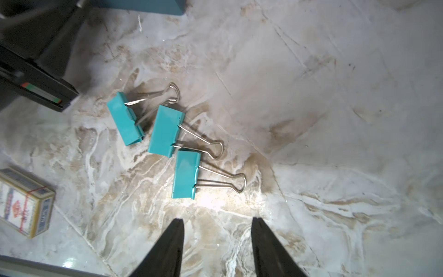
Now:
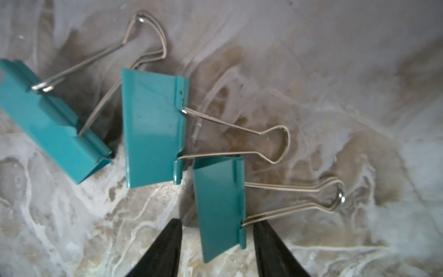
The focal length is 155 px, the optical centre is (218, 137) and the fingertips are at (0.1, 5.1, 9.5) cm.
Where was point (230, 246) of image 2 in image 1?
[186, 197]
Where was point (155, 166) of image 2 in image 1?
[161, 147]
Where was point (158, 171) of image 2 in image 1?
[162, 149]
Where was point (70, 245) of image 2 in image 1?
[103, 183]
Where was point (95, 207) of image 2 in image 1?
[124, 164]
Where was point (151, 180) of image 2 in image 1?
[158, 153]
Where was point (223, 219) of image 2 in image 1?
[185, 179]
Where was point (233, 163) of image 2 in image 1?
[196, 154]
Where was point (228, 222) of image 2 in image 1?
[188, 182]
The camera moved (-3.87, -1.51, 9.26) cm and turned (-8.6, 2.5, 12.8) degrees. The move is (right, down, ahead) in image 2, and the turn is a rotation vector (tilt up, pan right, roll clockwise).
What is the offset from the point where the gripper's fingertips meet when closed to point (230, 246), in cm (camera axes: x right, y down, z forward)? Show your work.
Match in image 1: (186, 197)
Lens distortion: small
Without the rotation = (186, 197) rotated by (8.6, -2.5, -12.8) degrees = (192, 178)
Disparity in y = 178 - 246 = -68 px
Pixels from centre = 178 - 137 = 41 px
Depth = (focal length × move down - pixels from centre × move ahead) / disparity = (155 × (-1.51) - 41 × 9.26) / (-68) = (-234.05 - 379.66) / (-68) = -613.71 / (-68) = 9.0 cm
Right of the camera ≈ 0.7 cm
Down from the camera ≈ 5.9 cm
Offset = (right, down, depth) - fingertips = (0.7, 5.9, 9.0) - (0.1, 5.1, 9.5) = (0.6, 0.8, -0.5) cm
Is that point where the fingertips would close? yes
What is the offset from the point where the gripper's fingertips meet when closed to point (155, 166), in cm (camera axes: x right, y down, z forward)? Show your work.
Match in image 1: (161, 147)
Lens distortion: small
Without the rotation = (161, 147) rotated by (8.6, -2.5, -12.8) degrees = (155, 137)
Disparity in y = 137 - 166 = -29 px
Pixels from centre = 137 - 137 = 0 px
Depth = (focal length × move down - pixels from centre × move ahead) / disparity = (155 × (-1.51) - 0 × 9.26) / (-29) = (-234.05 - 0) / (-29) = -234.05 / (-29) = 8.1 cm
Right of the camera = (x - centre x) × depth / focal length = (155 - 218) × 8.1 / 155 = -3.3 cm
Down from the camera = (y - centre y) × depth / focal length = (166 - 137) × 8.1 / 155 = 1.5 cm
Offset = (right, down, depth) - fingertips = (-3.3, 1.5, 8.1) - (0.1, 5.1, 9.5) = (-3.4, -3.6, -1.4) cm
Is that point where the fingertips would close? no
